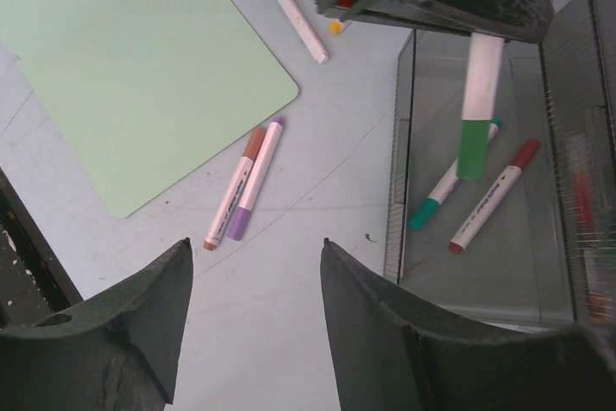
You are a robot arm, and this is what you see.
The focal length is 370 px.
**Going to the brown marker near (237,183) after the teal-capped marker near (447,184), would the gripper head right or left?**
Left

**If the wrist camera were aimed at the white marker near (509,175), which way should it pan to aim at the purple marker near (242,213), right or left?**
Left

**If a pointer landed on the teal-capped marker near (447,184) when it was meant for the brown marker near (237,183), which direction would correct it, right or left?**
Left

**Suppose someone rolled the purple marker near (242,213) directly at the white marker near (509,175). Would it head toward the left or right of the photo?**
Right

